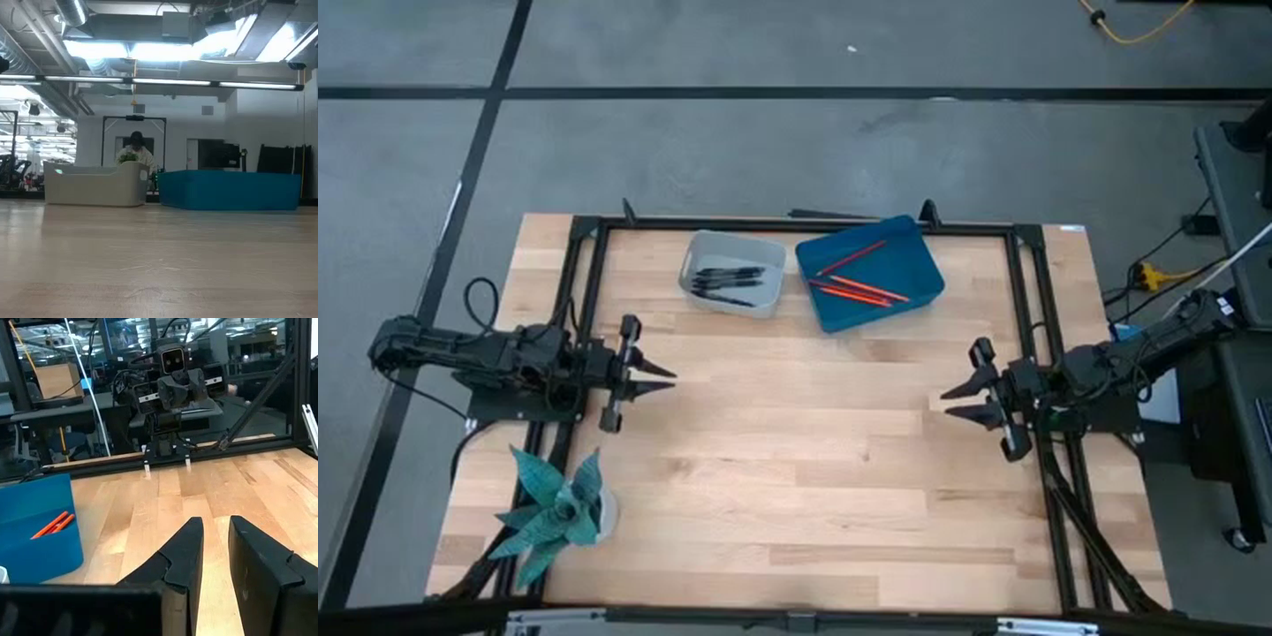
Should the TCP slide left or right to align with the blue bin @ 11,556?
Left
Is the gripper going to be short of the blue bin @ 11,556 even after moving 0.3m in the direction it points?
No
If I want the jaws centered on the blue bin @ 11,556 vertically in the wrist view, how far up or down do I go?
Down 0.151m
